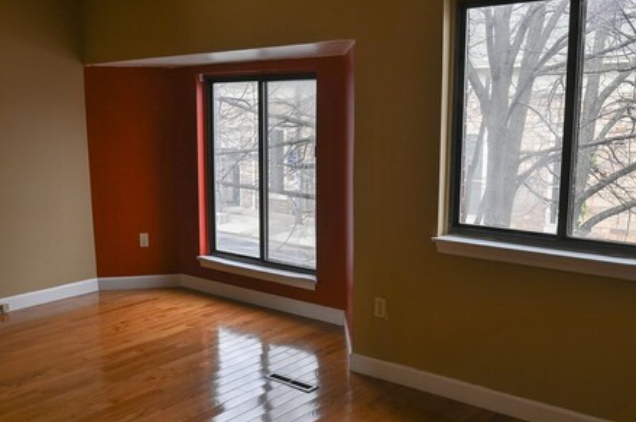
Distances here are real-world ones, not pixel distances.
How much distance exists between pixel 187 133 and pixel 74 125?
89cm

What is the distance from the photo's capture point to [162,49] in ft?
15.0

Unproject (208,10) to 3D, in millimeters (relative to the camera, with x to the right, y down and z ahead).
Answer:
(-719, -1317, 4215)

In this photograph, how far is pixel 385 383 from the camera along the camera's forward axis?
357 centimetres

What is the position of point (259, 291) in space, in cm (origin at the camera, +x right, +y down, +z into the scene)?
(-46, 63, 499)

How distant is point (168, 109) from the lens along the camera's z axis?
17.5 ft

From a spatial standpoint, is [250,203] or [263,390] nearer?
[263,390]

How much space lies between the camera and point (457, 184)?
10.9 ft

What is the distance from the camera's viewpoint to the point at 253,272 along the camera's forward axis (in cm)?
494

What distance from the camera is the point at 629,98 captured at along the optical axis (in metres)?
2.82

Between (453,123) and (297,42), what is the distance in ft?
3.55

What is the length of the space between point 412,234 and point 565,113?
969 millimetres

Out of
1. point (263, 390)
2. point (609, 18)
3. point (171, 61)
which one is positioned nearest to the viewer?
point (609, 18)

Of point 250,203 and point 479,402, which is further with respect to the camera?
point 250,203

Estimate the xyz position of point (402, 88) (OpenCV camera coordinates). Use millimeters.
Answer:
(441, -637, 3360)

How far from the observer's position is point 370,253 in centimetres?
361

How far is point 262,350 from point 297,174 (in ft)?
4.51

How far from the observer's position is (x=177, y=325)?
4.52 m

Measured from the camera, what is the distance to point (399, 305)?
11.5 ft

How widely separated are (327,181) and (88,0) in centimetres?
243

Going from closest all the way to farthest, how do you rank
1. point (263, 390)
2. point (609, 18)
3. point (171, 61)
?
point (609, 18), point (263, 390), point (171, 61)

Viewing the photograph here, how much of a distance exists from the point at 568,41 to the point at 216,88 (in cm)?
300

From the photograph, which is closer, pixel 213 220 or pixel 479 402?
pixel 479 402
